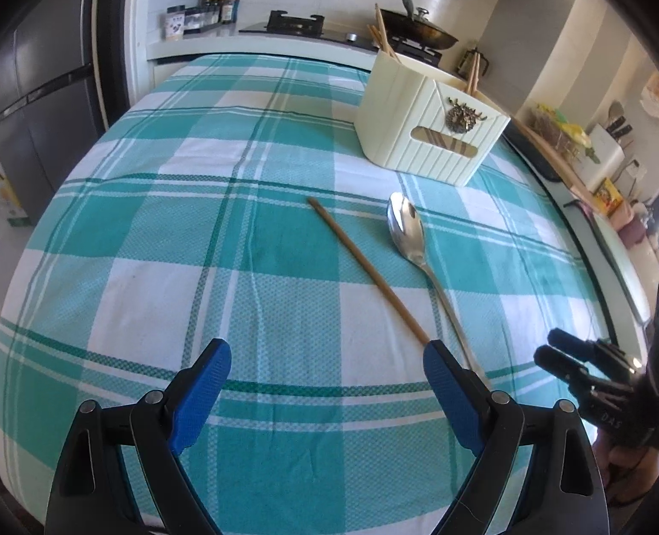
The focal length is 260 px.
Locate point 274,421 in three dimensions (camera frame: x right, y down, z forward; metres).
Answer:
(-0.031, 0.088, 0.130)

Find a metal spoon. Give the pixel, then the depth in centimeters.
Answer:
(407, 232), 21.8 centimeters

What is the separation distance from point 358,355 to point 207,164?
8.89 inches

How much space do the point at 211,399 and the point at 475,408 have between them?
9.4cm

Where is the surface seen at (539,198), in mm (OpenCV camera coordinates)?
(456, -152, 422)

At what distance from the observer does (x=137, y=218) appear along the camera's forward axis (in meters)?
0.18

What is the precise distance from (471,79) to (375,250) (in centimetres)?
31.8

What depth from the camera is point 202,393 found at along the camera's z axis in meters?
0.08

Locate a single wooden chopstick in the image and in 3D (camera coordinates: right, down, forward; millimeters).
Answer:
(368,269), at (30, 1, 203)

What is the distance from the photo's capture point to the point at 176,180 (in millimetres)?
211

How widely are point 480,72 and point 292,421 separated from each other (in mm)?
1420

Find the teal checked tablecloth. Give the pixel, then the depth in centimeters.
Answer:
[199, 244], 18.1 centimeters

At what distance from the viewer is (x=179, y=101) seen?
30.3 centimetres

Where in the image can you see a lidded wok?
(417, 27)

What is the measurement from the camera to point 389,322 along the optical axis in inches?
7.25

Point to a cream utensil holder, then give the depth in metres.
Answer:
(430, 125), 0.240 metres

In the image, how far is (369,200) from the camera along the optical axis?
0.827ft

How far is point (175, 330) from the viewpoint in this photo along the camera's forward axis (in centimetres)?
14.4

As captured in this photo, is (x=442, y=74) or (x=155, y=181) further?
(x=442, y=74)

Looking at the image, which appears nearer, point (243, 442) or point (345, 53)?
point (243, 442)

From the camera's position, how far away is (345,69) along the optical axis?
20.73 inches

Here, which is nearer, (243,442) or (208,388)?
(208,388)
